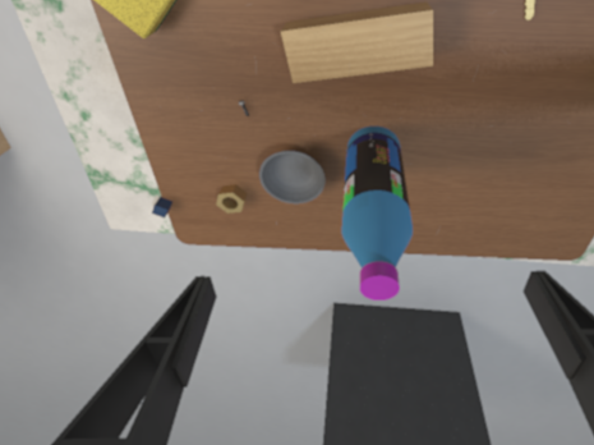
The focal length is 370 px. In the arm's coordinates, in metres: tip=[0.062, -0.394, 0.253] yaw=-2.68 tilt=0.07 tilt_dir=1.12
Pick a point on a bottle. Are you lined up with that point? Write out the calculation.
Bottle: pixel (376, 210)
Where the gripper would land: (366, 52)
Error right in the image: about 0.010 m
Error up in the image: about -0.094 m
Image right, in the arm's axes = (cos(yaw), sin(yaw)) = (cos(-2.68), sin(-2.68)) = (-0.895, -0.445)
Image up, in the arm's axes = (-sin(yaw), cos(yaw)) = (0.445, -0.895)
Move = error right * image right + error up * image up = 0.010 * (-0.895, -0.445) + (-0.094) * (0.445, -0.895) = (-0.051, 0.080) m
Goal = tip + move = (0.062, -0.394) + (-0.051, 0.080) = (0.011, -0.314) m
Distance to move = sqrt((-0.051)^2 + 0.080^2) = 0.095 m
Lined up (within 0.02 m)? 0.095 >= 0.02, so no
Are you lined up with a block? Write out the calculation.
Block: pixel (359, 42)
Where the gripper would land: (366, 52)
Error right in the image: about -0.007 m
Error up in the image: about 0.008 m
Image right, in the arm's axes = (cos(yaw), sin(yaw)) = (cos(-2.68), sin(-2.68)) = (-0.895, -0.445)
Image up, in the arm's axes = (-sin(yaw), cos(yaw)) = (0.445, -0.895)
Move = error right * image right + error up * image up = -0.007 * (-0.895, -0.445) + 0.008 * (0.445, -0.895) = (0.010, -0.004) m
Goal = tip + move = (0.062, -0.394) + (0.010, -0.004) = (0.072, -0.398) m
Distance to move = sqrt(0.010^2 + (-0.004)^2) = 0.011 m
Lined up (within 0.02 m)? 0.011 < 0.02, so yes
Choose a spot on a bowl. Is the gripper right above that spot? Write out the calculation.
Bowl: pixel (291, 177)
Where the gripper would land: (366, 52)
Error right in the image: about -0.087 m
Error up in the image: about -0.164 m
Image right, in the arm's axes = (cos(yaw), sin(yaw)) = (cos(-2.68), sin(-2.68)) = (-0.895, -0.445)
Image up, in the arm's axes = (-sin(yaw), cos(yaw)) = (0.445, -0.895)
Move = error right * image right + error up * image up = -0.087 * (-0.895, -0.445) + (-0.164) * (0.445, -0.895) = (0.005, 0.185) m
Goal = tip + move = (0.062, -0.394) + (0.005, 0.185) = (0.067, -0.209) m
Distance to move = sqrt(0.005^2 + 0.185^2) = 0.185 m
Lined up (within 0.02 m)? 0.185 >= 0.02, so no
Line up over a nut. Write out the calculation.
Nut: pixel (229, 202)
Where the gripper would land: (366, 52)
Error right in the image: about -0.172 m
Error up in the image: about -0.206 m
Image right, in the arm's axes = (cos(yaw), sin(yaw)) = (cos(-2.68), sin(-2.68)) = (-0.895, -0.445)
Image up, in the arm's axes = (-sin(yaw), cos(yaw)) = (0.445, -0.895)
Move = error right * image right + error up * image up = -0.172 * (-0.895, -0.445) + (-0.206) * (0.445, -0.895) = (0.062, 0.261) m
Goal = tip + move = (0.062, -0.394) + (0.062, 0.261) = (0.124, -0.133) m
Distance to move = sqrt(0.062^2 + 0.261^2) = 0.268 m
Lined up before moving (within 0.02 m)? 0.268 >= 0.02, so no
